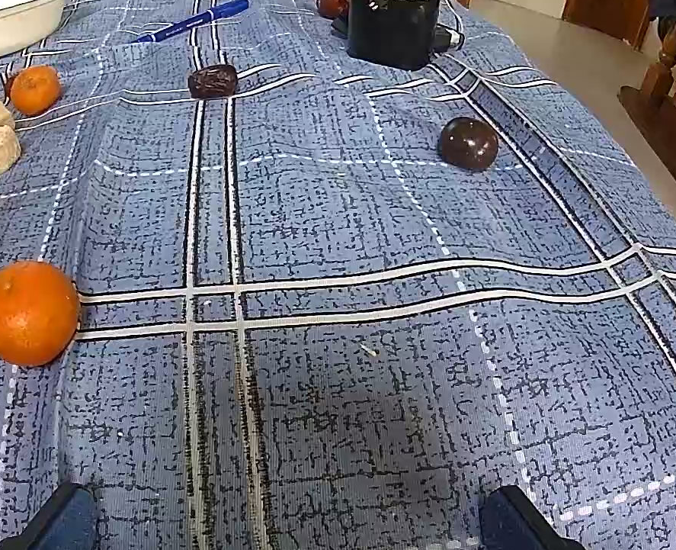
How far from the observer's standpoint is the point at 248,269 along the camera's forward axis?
15.5 centimetres

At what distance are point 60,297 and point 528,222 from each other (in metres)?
0.175

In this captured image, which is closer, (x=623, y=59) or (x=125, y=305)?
(x=125, y=305)

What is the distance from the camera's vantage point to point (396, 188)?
7.58 inches

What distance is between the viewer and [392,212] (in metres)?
0.176

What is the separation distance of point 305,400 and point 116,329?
0.209ft

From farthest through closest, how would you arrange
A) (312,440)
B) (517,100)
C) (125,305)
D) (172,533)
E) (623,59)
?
(623,59)
(517,100)
(125,305)
(312,440)
(172,533)

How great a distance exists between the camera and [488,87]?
0.248 metres

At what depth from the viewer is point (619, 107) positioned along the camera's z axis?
91.27 inches

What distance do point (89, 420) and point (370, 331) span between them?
0.285 feet

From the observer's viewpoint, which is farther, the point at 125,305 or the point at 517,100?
the point at 517,100

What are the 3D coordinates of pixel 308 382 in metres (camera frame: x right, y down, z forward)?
(-0.008, 0.030, 0.128)

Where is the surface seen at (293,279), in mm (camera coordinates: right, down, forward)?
(-14, 1, 154)

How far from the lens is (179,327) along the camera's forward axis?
137 mm

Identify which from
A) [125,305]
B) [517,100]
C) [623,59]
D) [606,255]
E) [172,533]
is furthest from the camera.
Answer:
[623,59]

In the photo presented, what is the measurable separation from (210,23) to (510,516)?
378 mm

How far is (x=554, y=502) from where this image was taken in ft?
0.343

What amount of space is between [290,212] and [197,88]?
4.42 inches

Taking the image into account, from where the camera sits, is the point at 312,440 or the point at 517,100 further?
the point at 517,100

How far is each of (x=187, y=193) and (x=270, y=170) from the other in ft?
0.115

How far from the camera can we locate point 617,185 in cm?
19.7

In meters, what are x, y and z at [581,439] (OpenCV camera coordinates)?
(0.070, 0.043, 0.114)

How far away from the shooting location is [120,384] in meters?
0.122
